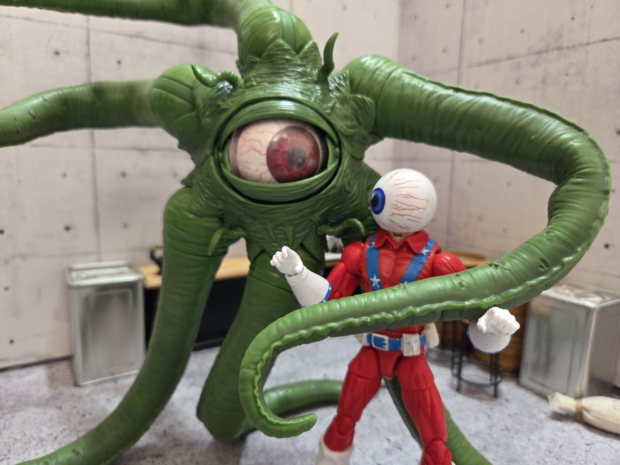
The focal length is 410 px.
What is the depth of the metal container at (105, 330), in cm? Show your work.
Edges: (103, 261), (112, 378)
Physical size ≈ 8.9 cm
Apparent size = √((112 - 103)² + (378 - 261)²) = 117 px
Distance = focal length · physical size / apparent size = 410 · 8.9 / 117 = 31.2 cm
